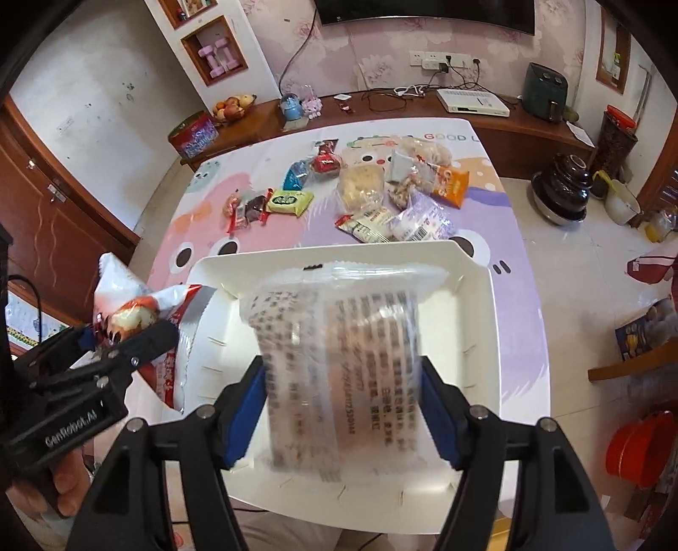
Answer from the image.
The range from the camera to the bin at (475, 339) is 8.5 in.
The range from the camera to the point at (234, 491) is 6.7 in.
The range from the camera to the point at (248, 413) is 3.2 in.
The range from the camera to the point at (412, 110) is 37.4 in.
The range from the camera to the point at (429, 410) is 3.4 in.
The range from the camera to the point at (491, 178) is 13.2 in.
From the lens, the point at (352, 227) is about 13.2 in away.
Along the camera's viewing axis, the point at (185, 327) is 5.6 in out.
